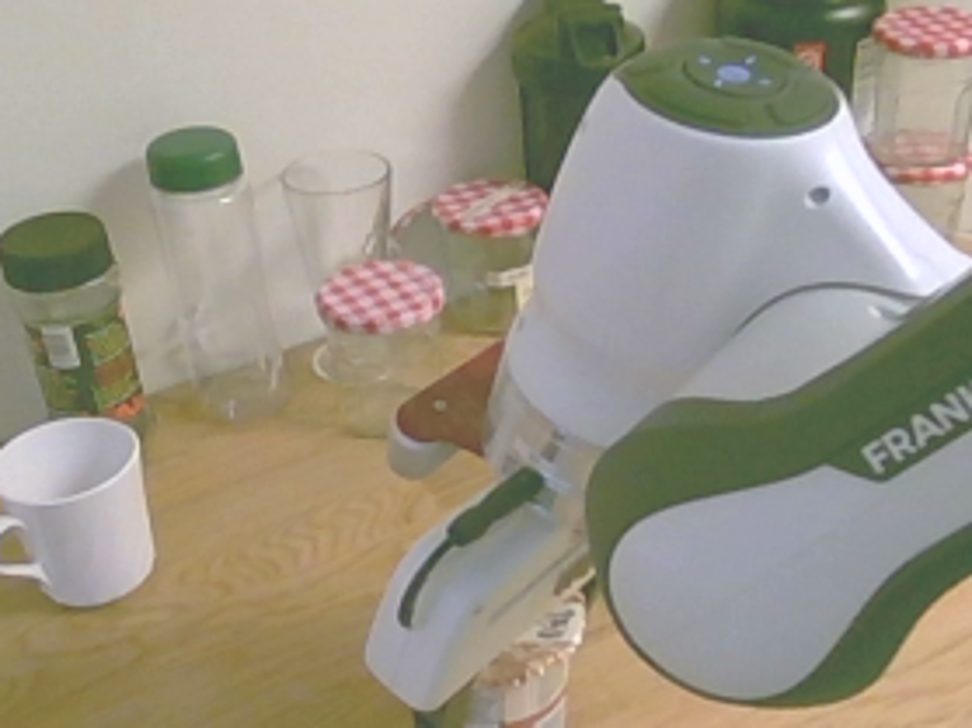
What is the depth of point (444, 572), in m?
0.498
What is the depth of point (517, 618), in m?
0.558
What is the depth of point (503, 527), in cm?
51.8
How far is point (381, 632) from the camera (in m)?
0.530
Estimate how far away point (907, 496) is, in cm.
33.8
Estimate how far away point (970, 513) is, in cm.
33.3
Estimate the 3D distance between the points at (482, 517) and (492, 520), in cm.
0.5
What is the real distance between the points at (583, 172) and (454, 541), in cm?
13.7
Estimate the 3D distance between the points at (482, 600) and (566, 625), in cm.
18.5
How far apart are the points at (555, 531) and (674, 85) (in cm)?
17.9
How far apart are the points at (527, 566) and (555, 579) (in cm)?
4.8
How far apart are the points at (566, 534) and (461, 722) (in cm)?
13.1
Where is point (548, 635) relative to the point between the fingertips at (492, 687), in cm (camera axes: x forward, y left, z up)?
1.8, -2.8, 2.4
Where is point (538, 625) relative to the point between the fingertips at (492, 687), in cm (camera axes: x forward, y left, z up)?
1.9, -2.3, 2.9
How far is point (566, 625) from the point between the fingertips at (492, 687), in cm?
4.8
